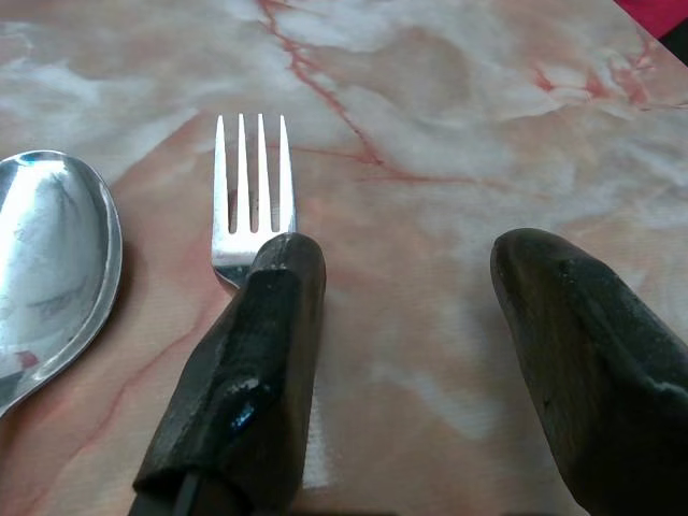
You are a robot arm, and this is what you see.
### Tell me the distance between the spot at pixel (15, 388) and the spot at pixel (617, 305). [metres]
~0.111m

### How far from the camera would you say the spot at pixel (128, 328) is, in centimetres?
~10.3cm

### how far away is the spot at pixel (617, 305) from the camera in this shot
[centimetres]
~6.4cm

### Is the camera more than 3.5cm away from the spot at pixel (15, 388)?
yes

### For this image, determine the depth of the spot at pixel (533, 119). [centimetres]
~17.3cm

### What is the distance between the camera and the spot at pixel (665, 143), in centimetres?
~17.6cm

